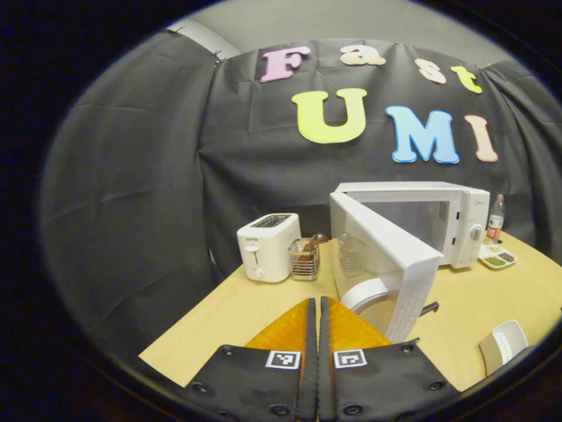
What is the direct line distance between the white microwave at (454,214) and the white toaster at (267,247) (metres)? Roughly 0.511 m.
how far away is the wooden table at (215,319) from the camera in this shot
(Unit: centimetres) Roughly 35.6 cm.
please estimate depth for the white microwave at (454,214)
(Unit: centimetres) Roughly 32.6 cm.
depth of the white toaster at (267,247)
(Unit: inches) Roughly 19.1 in.
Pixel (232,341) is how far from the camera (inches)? Roughly 11.2 in.
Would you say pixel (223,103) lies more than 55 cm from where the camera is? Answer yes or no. Yes.
